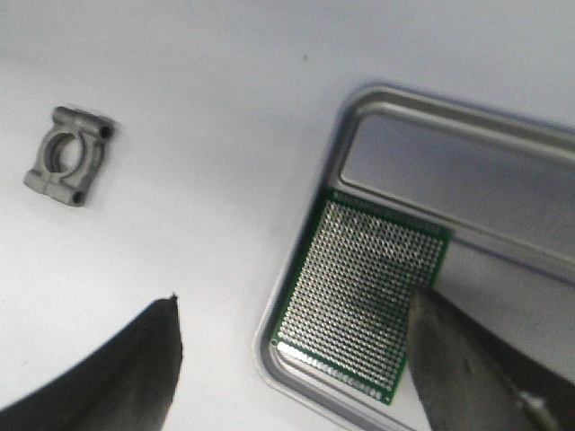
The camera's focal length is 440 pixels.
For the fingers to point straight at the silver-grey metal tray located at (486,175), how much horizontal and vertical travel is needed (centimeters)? right: 8.5, up: 1.4
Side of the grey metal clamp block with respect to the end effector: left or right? left
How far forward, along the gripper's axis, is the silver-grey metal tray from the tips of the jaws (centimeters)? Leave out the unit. 9.0
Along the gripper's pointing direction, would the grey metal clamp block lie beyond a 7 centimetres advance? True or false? true
